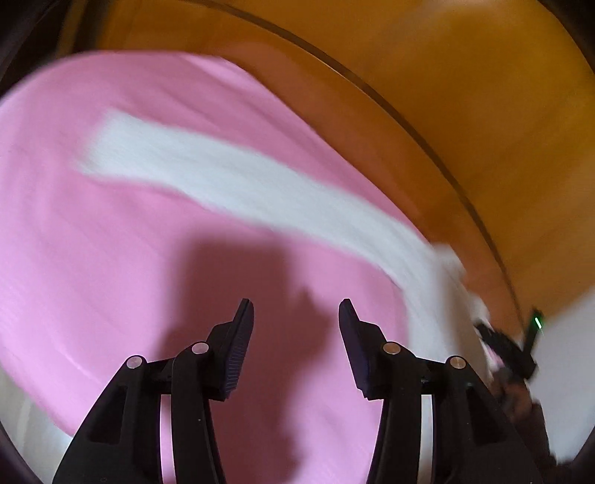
Q: From the camera, how far is pixel (198, 196)? [centimetres]
A: Approx. 17.6 cm.
Q: Is the separation between pixel (432, 110) and the camera under 19 cm? Reply YES or NO.
A: NO.
Q: What's the range from the camera to pixel (376, 214)? [centimetres]
A: Approx. 36.9 cm.
Q: Of pixel (346, 262) and pixel (211, 262), which one is farther from the camera?
A: Pixel (346, 262).
